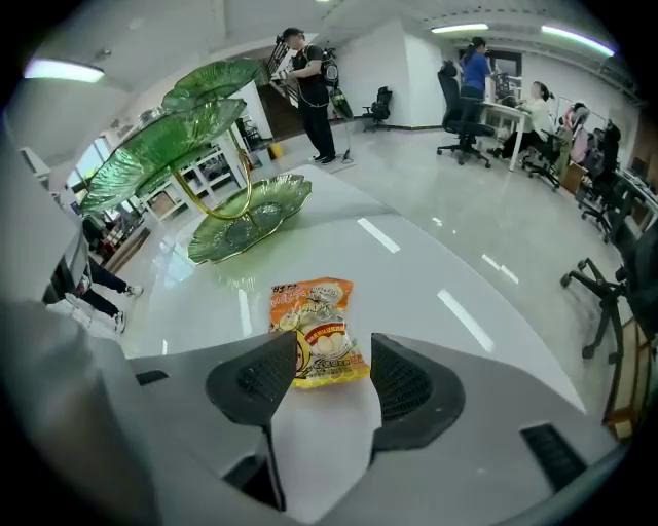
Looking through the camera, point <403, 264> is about 16.2 centimetres away.
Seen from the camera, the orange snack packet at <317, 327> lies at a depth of 11.5 centimetres.
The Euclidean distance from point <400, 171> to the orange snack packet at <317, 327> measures 161.7 centimetres.
